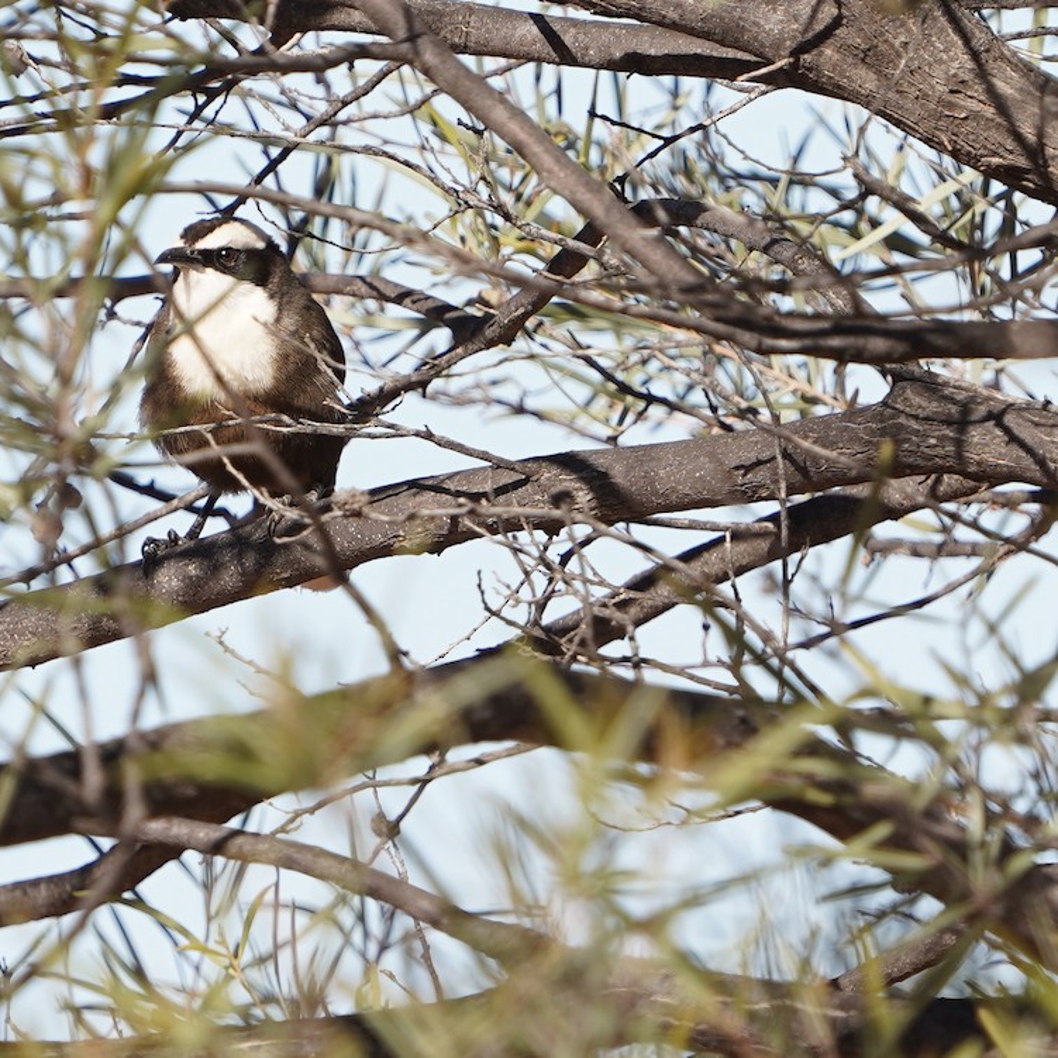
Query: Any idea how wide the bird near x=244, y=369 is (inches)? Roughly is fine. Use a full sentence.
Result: The breadth of the bird near x=244, y=369 is about 3 in.
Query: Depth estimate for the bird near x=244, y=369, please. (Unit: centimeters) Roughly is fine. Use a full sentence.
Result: The z-distance from the camera to the bird near x=244, y=369 is 108 cm.
